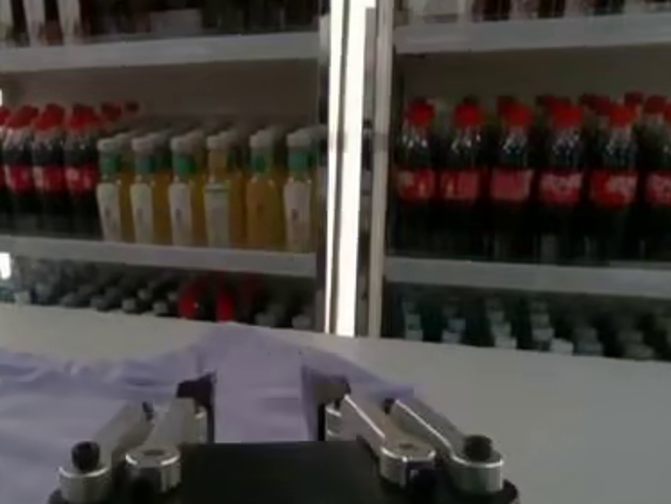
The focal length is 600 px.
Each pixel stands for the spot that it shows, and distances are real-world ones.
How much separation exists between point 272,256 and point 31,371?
614 millimetres

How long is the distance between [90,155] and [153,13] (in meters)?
0.280

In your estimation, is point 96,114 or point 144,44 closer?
point 144,44

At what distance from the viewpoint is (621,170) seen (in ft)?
3.002

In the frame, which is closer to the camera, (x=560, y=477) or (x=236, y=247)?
(x=560, y=477)

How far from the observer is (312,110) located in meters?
1.293

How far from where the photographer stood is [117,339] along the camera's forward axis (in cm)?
46.9

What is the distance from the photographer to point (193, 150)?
1039mm

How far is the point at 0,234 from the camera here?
43.29 inches

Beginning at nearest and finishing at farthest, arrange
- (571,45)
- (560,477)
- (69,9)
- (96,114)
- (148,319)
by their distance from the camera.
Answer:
(560,477) → (148,319) → (571,45) → (69,9) → (96,114)

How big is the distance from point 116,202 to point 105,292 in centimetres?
27.7

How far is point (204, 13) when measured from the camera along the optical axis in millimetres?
1015

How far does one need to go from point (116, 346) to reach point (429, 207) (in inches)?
24.67

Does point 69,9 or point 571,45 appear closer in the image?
point 571,45

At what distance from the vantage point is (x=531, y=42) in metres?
0.901

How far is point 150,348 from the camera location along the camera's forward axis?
0.456 meters

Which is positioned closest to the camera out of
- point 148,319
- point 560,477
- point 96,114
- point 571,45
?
point 560,477

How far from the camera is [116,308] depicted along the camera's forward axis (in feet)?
3.943

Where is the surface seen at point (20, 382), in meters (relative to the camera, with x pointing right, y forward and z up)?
(-0.221, 0.390, -0.092)

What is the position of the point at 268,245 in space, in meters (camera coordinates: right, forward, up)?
(-0.119, 1.035, 0.011)

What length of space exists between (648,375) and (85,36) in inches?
40.51

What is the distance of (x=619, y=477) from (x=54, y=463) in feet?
0.989

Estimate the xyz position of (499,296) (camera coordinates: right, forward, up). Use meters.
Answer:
(0.301, 1.177, -0.083)
